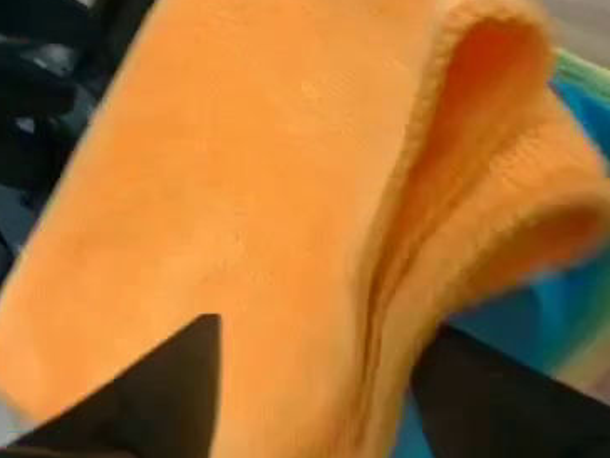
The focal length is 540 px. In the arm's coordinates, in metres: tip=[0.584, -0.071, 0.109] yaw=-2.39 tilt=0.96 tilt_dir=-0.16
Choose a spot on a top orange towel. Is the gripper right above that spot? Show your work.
Top orange towel: pixel (439, 195)
Spot straight below the gripper: (515, 377)
Gap right in the image ≈ 0.023 m (measured parallel to the ground, though from here the point appears left of the landing spot)
Gap up in the image ≈ 0.026 m
Image right, in the arm's axes = (cos(yaw), sin(yaw)) = (cos(-2.39), sin(-2.39)) = (-0.731, -0.683)
Image up, in the arm's axes = (-sin(yaw), cos(yaw)) = (0.683, -0.731)
Move = gap right * image right + gap up * image up = 0.023 * (-0.731, -0.683) + 0.026 * (0.683, -0.731) = (0.001, -0.035) m
New position = tip + move = (0.584, -0.071) + (0.001, -0.035) = (0.585, -0.106) m
Length of the move = sqrt(0.001^2 + (-0.035)^2) = 0.035 m
Lined up (within 0.02 m)? 0.035 >= 0.02, so no
